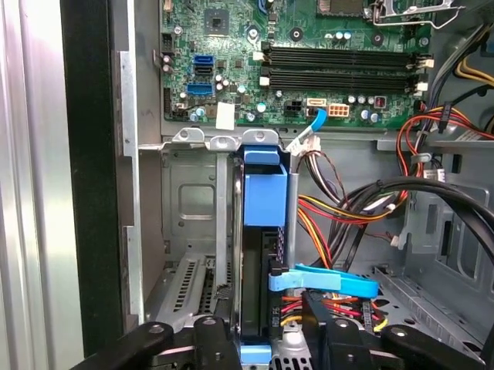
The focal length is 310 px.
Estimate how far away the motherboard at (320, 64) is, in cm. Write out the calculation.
Actual size ≈ 24.0 cm
Opposite edges: (160, 64), (432, 64)
Size in pixels = 432 - 160 = 272 px
Distance = focal length × actual size / size in pixels = 310 × 24.0 / 272 = 27.4 cm
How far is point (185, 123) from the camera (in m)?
0.287
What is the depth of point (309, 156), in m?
0.286
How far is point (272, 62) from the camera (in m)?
0.271
